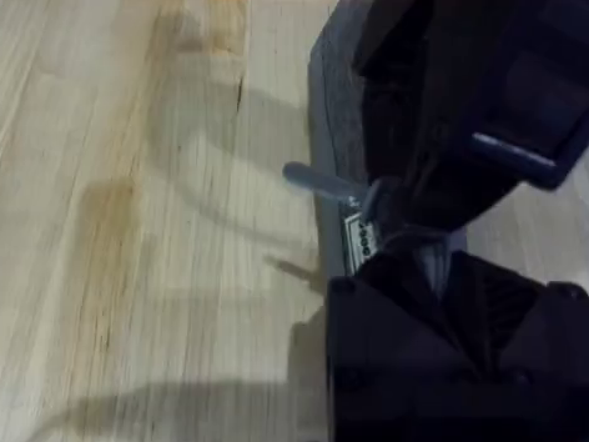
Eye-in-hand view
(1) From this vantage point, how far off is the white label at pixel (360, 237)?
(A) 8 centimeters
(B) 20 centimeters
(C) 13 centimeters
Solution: (B) 20 centimeters
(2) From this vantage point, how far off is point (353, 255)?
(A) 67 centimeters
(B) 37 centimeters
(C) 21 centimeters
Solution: (C) 21 centimeters
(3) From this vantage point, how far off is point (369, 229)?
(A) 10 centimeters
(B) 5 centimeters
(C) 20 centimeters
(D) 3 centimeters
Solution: (C) 20 centimeters
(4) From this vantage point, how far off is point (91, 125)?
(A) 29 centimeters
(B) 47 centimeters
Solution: (A) 29 centimeters
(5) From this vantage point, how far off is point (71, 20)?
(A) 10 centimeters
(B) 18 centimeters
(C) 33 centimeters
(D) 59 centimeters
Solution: (C) 33 centimeters
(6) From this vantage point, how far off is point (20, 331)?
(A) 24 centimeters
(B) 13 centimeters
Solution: (A) 24 centimeters
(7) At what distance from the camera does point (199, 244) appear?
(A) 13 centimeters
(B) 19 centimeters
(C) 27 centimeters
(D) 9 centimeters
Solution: (C) 27 centimeters
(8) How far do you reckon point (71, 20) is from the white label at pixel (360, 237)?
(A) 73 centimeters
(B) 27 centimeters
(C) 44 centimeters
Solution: (B) 27 centimeters
